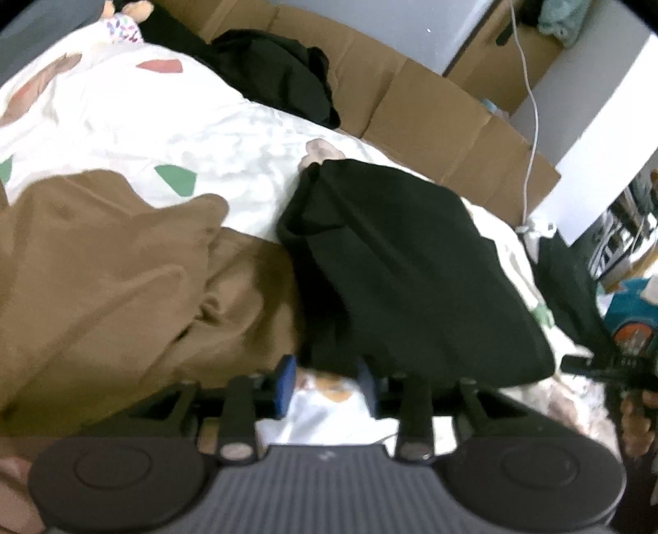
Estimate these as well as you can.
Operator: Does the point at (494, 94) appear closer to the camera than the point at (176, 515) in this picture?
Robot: no
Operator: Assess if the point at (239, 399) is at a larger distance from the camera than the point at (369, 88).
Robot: no
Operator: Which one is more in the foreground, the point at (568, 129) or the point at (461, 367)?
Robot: the point at (461, 367)
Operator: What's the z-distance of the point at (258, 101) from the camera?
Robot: 45 cm
